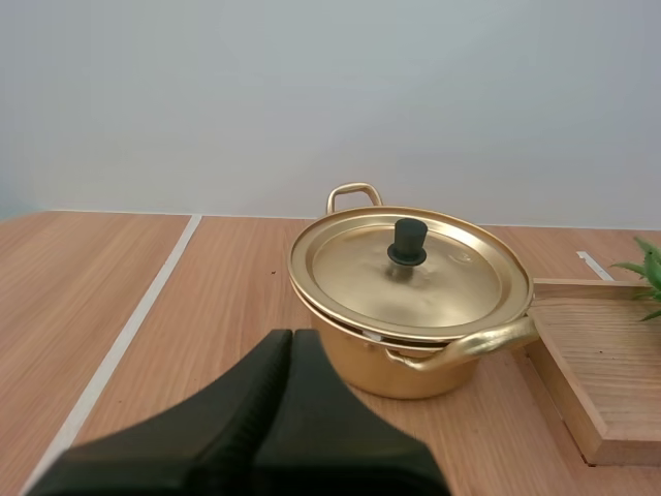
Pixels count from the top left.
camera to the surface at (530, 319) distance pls It's 0.210 metres away.
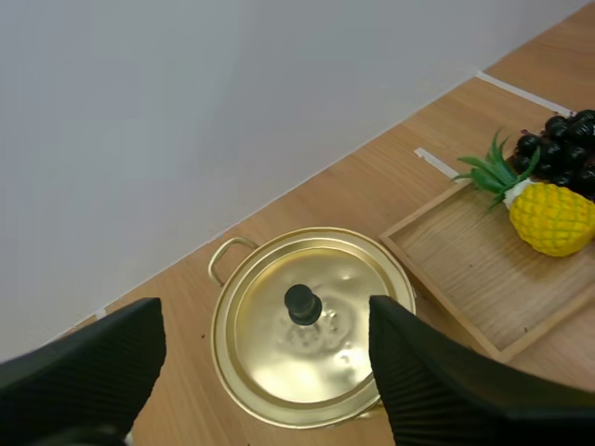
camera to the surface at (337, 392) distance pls It's 0.254 metres away.
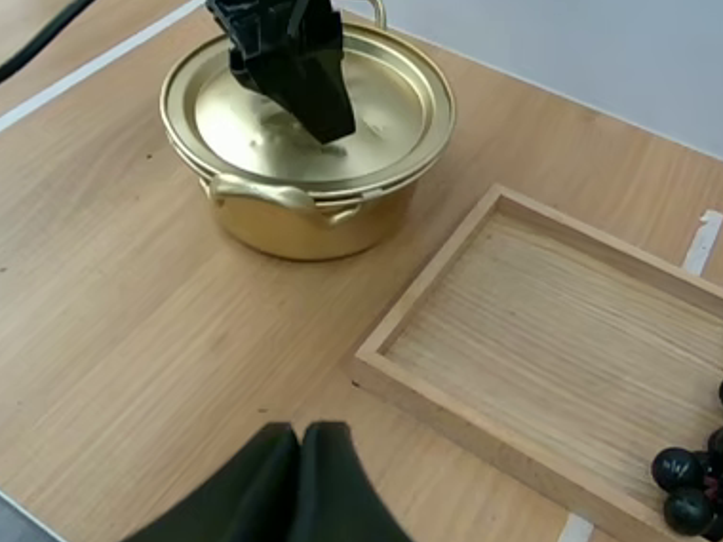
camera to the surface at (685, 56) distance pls It's 0.491 metres away.
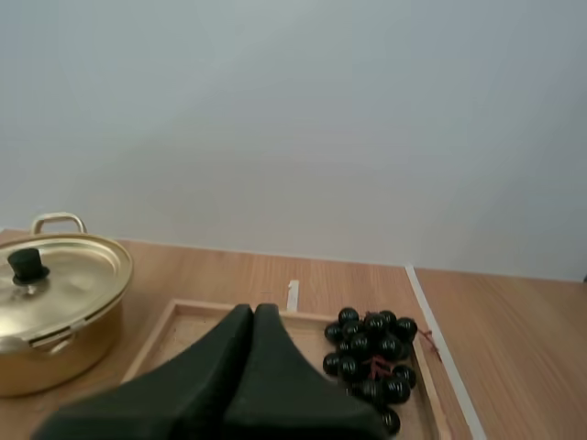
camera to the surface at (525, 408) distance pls It's 0.356 metres away.
